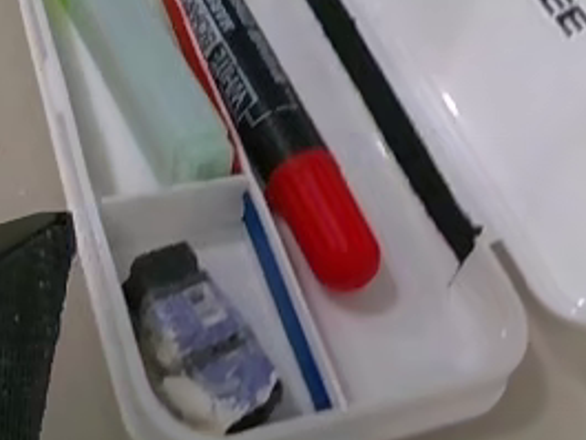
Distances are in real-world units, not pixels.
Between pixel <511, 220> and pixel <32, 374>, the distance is 13.7 centimetres.
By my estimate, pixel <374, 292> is 20.4 centimetres from the camera.
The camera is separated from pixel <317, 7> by 25.8 centimetres.
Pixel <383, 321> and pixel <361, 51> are 8.0 centimetres apart.
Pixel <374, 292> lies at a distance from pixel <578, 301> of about 4.5 centimetres.
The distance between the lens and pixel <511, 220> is 20.2 centimetres.
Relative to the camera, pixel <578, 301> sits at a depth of 18.6 centimetres.
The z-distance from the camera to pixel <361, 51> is 23.8 centimetres.
